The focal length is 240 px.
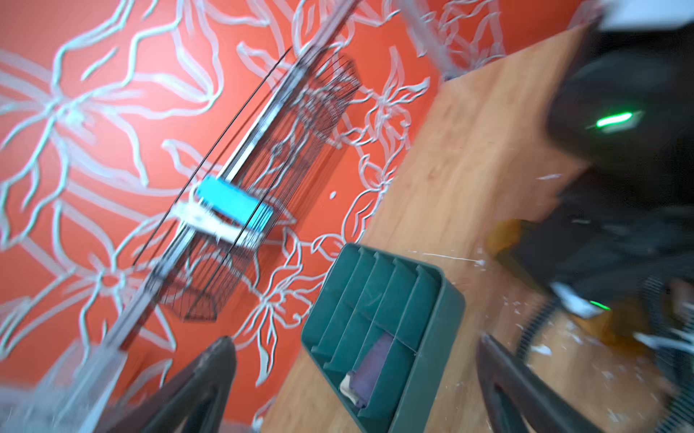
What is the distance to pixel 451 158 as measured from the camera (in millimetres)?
607

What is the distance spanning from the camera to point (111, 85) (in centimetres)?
45.2

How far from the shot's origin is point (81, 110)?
1.431 feet

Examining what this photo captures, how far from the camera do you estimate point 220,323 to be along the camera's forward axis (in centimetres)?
59.1

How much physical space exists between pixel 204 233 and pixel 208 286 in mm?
162

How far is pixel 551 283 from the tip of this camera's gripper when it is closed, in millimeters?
154

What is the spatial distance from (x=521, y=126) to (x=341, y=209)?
1.531 feet

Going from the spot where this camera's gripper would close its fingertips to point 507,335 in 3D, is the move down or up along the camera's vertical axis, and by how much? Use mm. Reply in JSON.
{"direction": "down", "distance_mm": 113}

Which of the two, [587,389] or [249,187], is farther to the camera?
[249,187]

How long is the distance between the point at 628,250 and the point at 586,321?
19.9cm

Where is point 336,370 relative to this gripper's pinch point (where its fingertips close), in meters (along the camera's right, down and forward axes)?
(-0.028, 0.233, 0.365)

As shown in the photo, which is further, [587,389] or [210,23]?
[210,23]

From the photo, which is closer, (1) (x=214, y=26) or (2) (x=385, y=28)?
(1) (x=214, y=26)

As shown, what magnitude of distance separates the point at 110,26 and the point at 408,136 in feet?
2.420

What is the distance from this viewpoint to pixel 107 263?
1.539 ft

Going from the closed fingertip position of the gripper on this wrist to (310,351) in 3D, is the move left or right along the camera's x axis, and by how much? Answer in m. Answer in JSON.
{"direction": "left", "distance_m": 0.084}

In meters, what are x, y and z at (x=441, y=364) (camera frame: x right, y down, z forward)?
(0.133, 0.218, 0.364)

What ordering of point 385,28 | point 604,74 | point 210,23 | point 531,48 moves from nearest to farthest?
point 604,74 → point 210,23 → point 531,48 → point 385,28

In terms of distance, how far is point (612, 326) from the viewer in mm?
266

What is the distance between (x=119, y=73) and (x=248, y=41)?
254 millimetres

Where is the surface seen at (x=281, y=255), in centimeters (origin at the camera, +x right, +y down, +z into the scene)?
(-18.9, 11.6, 64.9)

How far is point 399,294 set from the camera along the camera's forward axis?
45.3cm

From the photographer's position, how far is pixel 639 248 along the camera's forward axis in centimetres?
14.8

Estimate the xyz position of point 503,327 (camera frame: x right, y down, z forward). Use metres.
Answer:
(0.214, 0.157, 0.345)

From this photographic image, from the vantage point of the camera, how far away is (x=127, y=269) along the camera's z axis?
48.4 centimetres

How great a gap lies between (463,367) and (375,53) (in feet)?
2.484

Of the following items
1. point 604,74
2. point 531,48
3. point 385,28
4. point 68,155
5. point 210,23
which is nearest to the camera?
point 604,74
